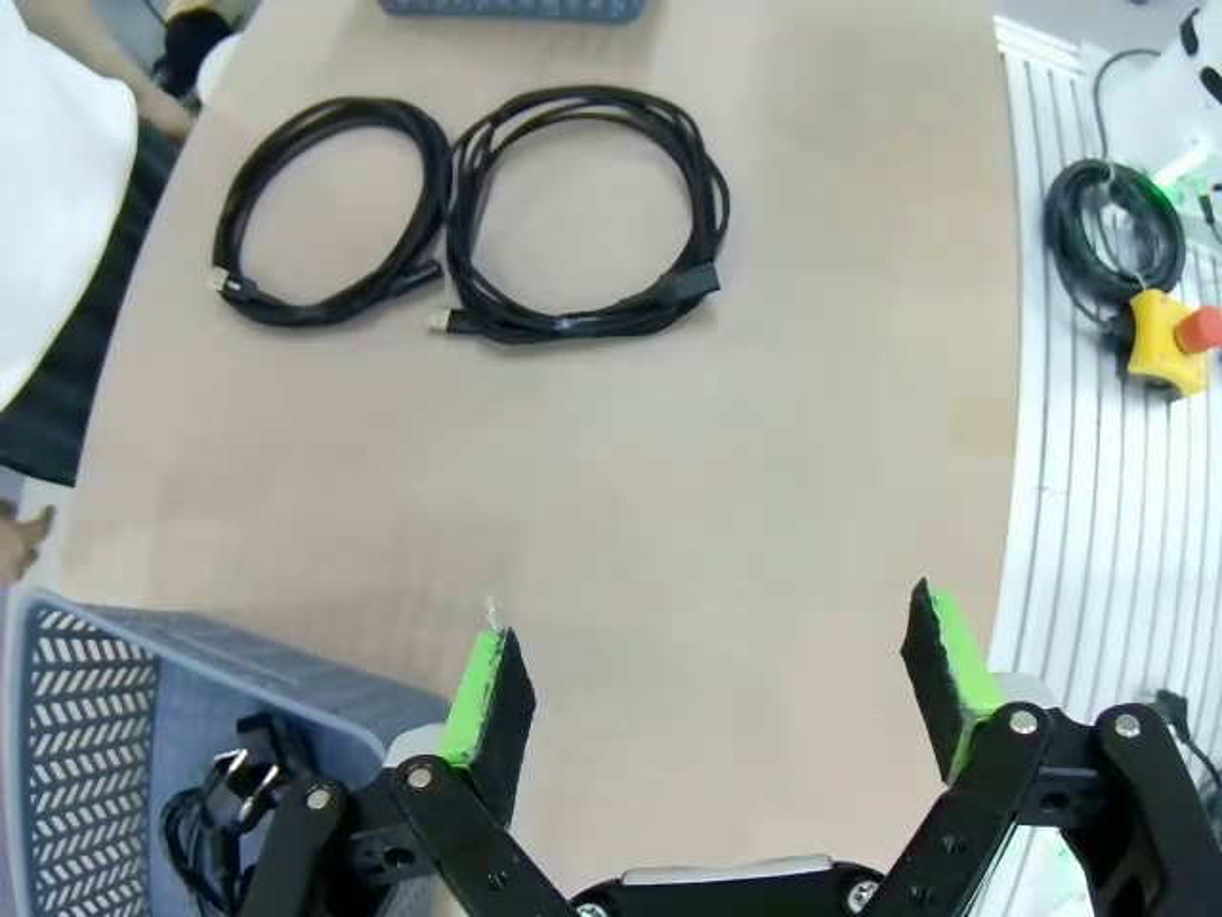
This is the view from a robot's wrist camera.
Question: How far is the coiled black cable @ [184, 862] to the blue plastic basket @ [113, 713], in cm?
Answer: 10.8 cm

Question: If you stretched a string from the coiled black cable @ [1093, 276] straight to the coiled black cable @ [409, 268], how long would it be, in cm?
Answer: 55.2 cm

